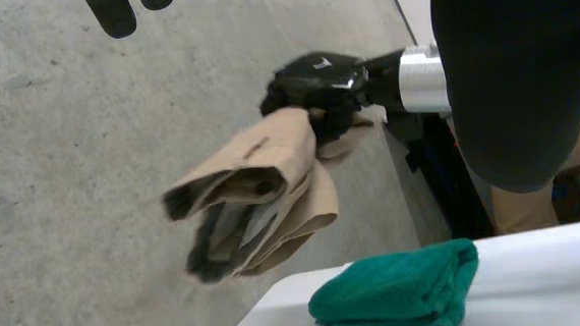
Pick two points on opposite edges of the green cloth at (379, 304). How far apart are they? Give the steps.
Actual size ≈ 22.9 cm
Edges: (315, 318), (470, 286)
Size in pixels = √((470 − 315)² + (318 − 286)²) = 158 px
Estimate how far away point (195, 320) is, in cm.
73.0
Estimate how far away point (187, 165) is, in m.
0.844
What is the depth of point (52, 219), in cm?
60.5
